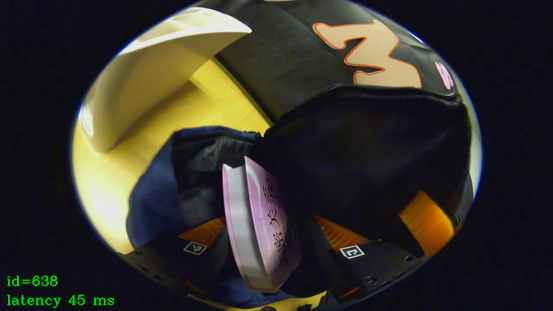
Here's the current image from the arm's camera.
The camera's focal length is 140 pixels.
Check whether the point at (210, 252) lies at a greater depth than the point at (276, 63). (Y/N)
N
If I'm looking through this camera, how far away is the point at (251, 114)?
414 mm
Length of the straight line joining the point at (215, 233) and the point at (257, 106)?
454 mm
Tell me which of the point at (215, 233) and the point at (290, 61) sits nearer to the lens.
The point at (215, 233)
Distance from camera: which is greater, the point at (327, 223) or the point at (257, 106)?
The point at (257, 106)
